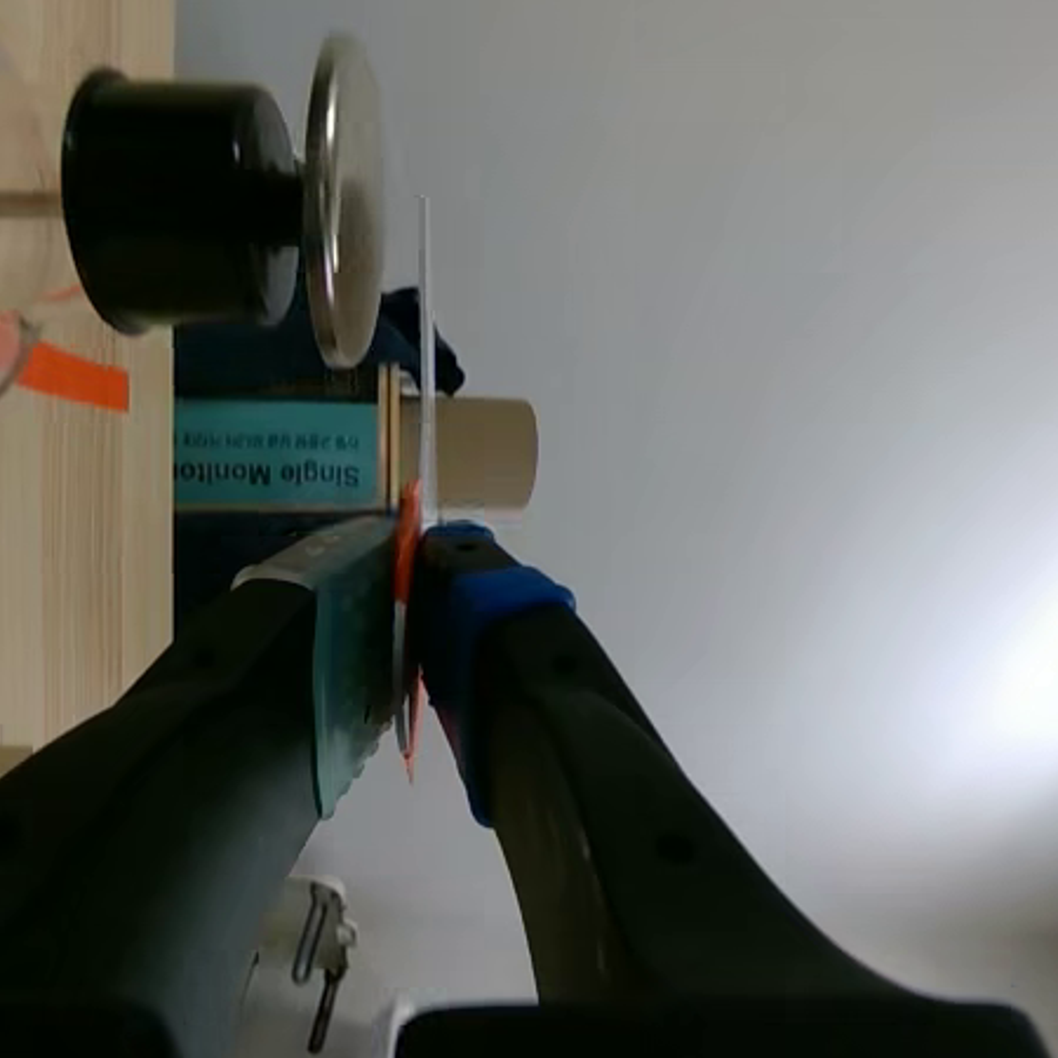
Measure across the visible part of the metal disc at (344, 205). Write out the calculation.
Actual span ≈ 4.6 cm
Endpoints: (344, 34), (344, 367)
Apparent span = 367 − 34 = 333 px
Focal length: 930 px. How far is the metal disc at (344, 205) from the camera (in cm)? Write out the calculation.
Distance = focal length × actual span ÷ apparent span = 930 × 4.6 ÷ 333 = 12.8 cm
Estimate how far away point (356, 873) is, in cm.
226.6
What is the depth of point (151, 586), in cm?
46.6
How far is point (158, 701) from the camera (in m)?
0.080
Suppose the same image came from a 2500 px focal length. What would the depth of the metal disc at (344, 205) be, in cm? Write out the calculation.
Distance = focal length × actual span ÷ apparent span = 2500 × 4.6 ÷ 333 = 34.5 cm
